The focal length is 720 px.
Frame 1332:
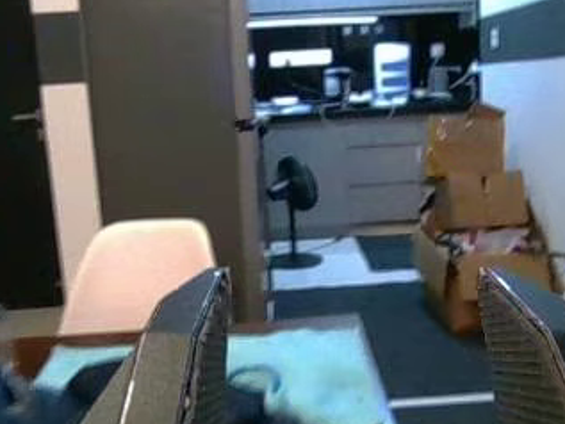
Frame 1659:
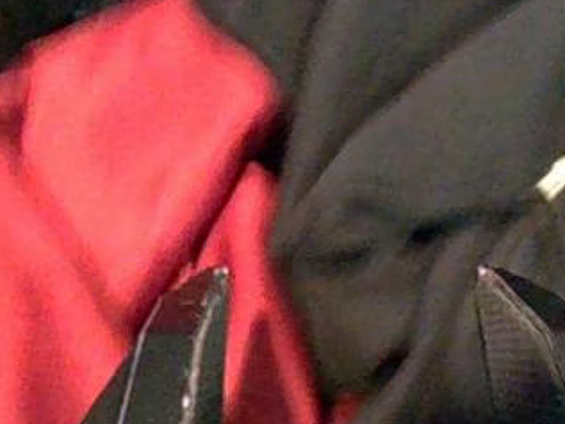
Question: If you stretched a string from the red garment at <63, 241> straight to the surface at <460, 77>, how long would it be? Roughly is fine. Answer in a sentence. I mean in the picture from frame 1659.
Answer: The red garment at <63, 241> and the surface at <460, 77> sit about 8 cm from each other.

